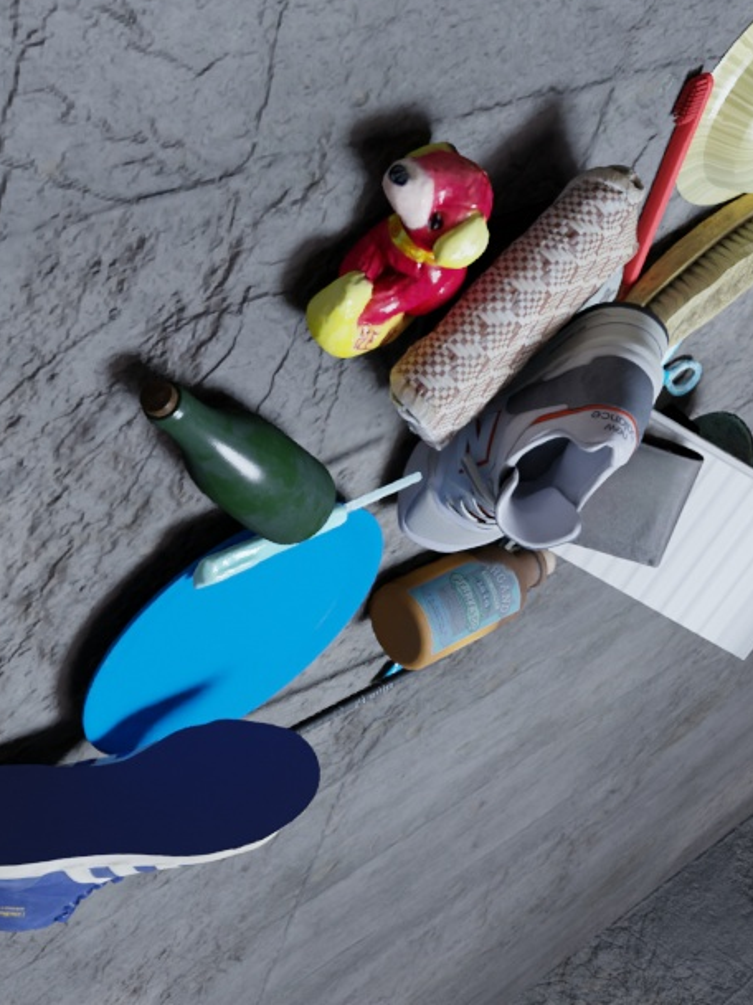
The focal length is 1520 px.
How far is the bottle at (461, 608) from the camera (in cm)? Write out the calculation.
Endpoints: (377, 640), (551, 554)
Actual size ≈ 14.9 cm
Apparent size = √((551 - 377)² + (640 - 554)²) = 194 px
Distance = focal length × actual size / apparent size = 1520 × 14.9 / 194 = 116.7 cm
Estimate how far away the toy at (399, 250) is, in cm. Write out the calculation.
Endpoints: (459, 152), (338, 358)
Actual size ≈ 12.5 cm
Apparent size = √((459 - 338)² + (358 - 152)²) = 239 px
Distance = focal length × actual size / apparent size = 1520 × 12.5 / 239 = 79.5 cm
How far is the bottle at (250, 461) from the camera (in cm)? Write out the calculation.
Endpoints: (145, 382), (321, 527)
Actual size ≈ 12.1 cm
Apparent size = √((321 - 145)² + (527 - 382)²) = 228 px
Distance = focal length × actual size / apparent size = 1520 × 12.1 / 228 = 80.7 cm
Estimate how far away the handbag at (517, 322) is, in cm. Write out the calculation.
Endpoints: (641, 179), (405, 423)
Actual size ≈ 19.5 cm
Apparent size = √((641 - 405)² + (423 - 179)²) = 339 px
Distance = focal length × actual size / apparent size = 1520 × 19.5 / 339 = 87.4 cm
